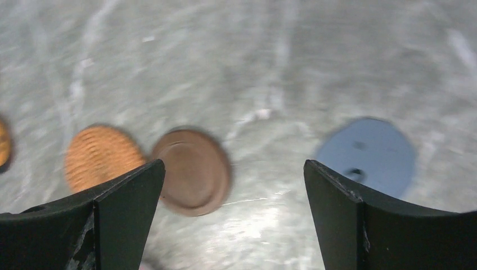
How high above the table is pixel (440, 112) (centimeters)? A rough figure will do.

0 centimetres

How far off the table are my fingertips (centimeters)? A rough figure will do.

8 centimetres

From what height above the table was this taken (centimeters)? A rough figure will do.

22 centimetres

